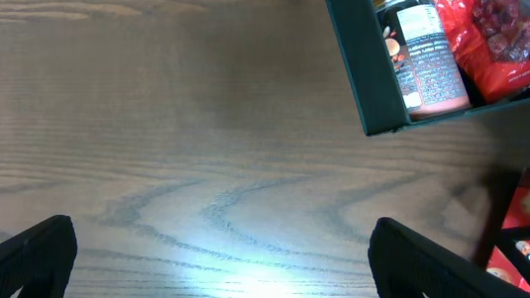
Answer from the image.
Straight-line distance, gripper fingertips to the red snack bag at (484,2)?

12.8 inches

